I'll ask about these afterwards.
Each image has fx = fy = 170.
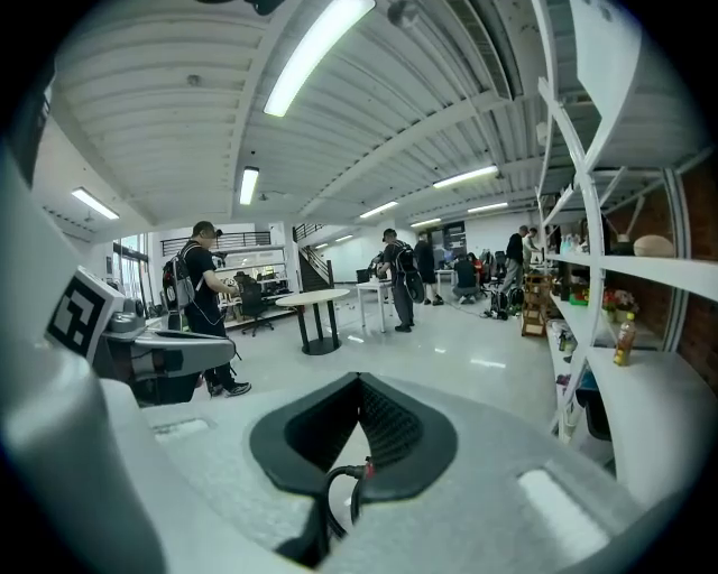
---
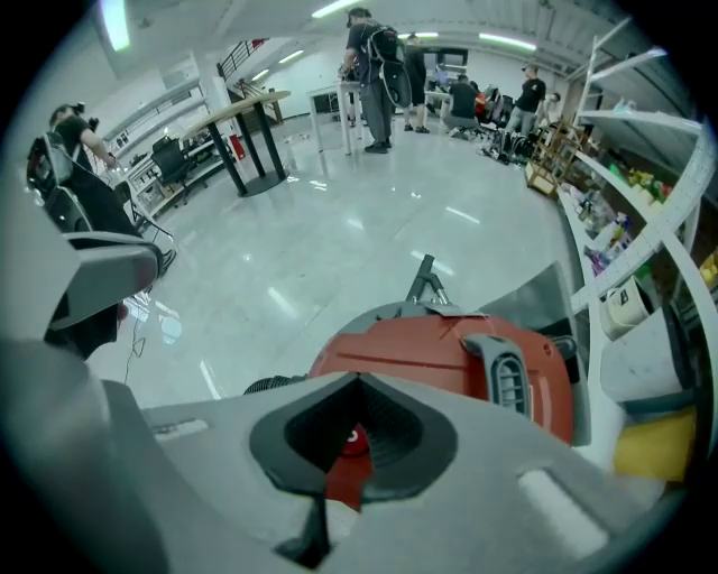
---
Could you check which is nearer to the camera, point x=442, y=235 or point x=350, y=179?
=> point x=442, y=235
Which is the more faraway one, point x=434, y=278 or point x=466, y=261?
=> point x=466, y=261
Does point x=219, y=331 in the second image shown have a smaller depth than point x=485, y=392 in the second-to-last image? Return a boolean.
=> true
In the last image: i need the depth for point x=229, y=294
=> 2.3 feet
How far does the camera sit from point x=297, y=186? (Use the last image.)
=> 4.0 feet
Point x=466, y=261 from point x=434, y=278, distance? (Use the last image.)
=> 0.8 feet
